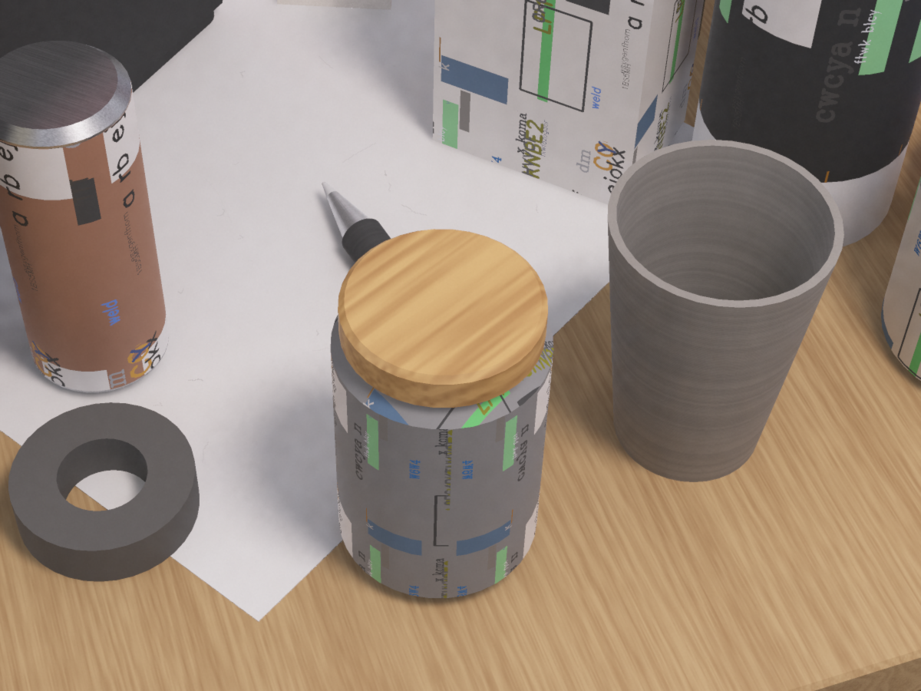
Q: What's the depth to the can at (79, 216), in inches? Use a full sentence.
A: The distance from the camera to the can at (79, 216) is 23.8 inches.
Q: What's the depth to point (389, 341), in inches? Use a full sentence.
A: The distance from the camera to point (389, 341) is 21.2 inches.
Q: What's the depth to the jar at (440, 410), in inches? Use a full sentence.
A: The distance from the camera to the jar at (440, 410) is 21.3 inches.
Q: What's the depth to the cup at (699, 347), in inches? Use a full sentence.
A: The distance from the camera to the cup at (699, 347) is 23.1 inches.
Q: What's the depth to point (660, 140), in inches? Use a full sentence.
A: The distance from the camera to point (660, 140) is 29.8 inches.
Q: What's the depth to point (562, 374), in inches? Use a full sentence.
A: The distance from the camera to point (562, 374) is 27.2 inches.
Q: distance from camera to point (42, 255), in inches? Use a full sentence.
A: The depth at point (42, 255) is 24.3 inches.
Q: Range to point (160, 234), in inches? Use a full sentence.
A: From where the picture was taken, point (160, 234) is about 28.9 inches away.
